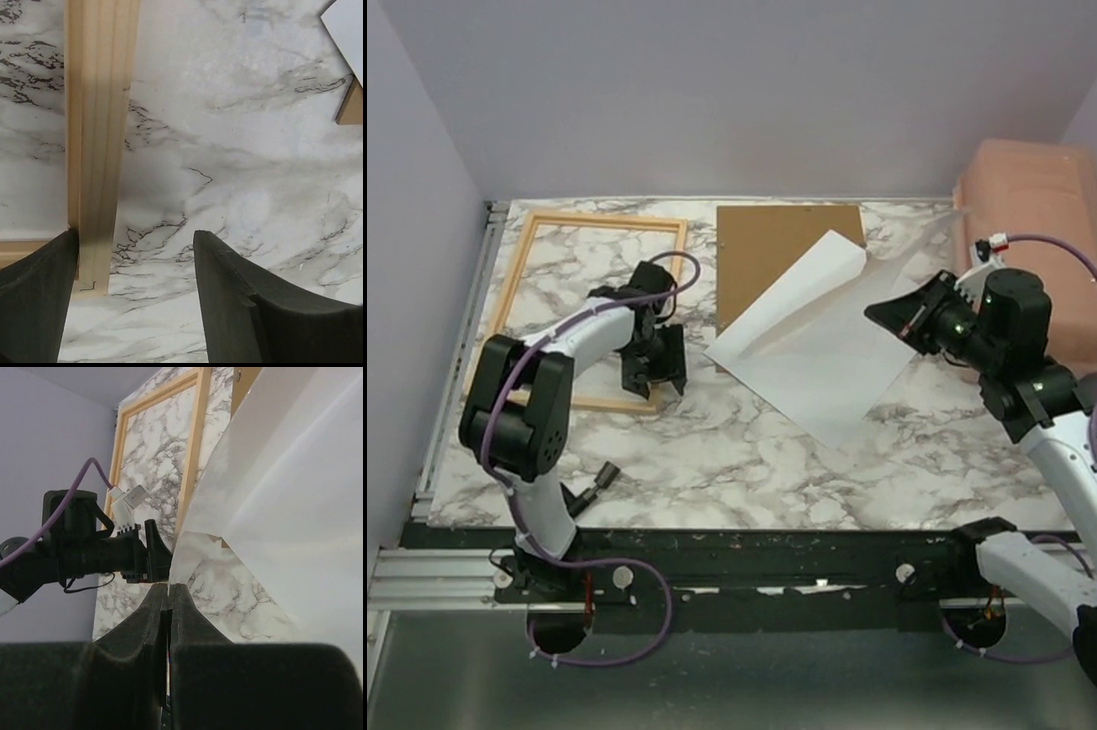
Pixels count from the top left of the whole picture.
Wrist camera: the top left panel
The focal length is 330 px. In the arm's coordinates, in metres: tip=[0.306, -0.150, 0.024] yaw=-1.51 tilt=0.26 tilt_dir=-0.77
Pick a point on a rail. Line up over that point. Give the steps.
Rail: at (102, 119)
Where the gripper would land: (133, 218)
Gap right in the image ≈ -0.009 m
Gap up in the image ≈ 0.061 m
Image right, in the arm's axes = (cos(yaw), sin(yaw)) = (cos(-1.51), sin(-1.51)) = (0.061, -0.998)
Image up, in the arm's axes = (-sin(yaw), cos(yaw)) = (0.998, 0.061)
Move = gap right · image right + gap up · image up = -0.009 · (0.061, -0.998) + 0.061 · (0.998, 0.061) = (0.060, 0.013) m
Target = tip + move = (0.306, -0.150) + (0.060, 0.013) = (0.366, -0.137) m
Length of the move = √(0.060² + 0.013²) = 0.061 m
Already lined up (within 0.02 m)? 0.061 ≥ 0.02, so no
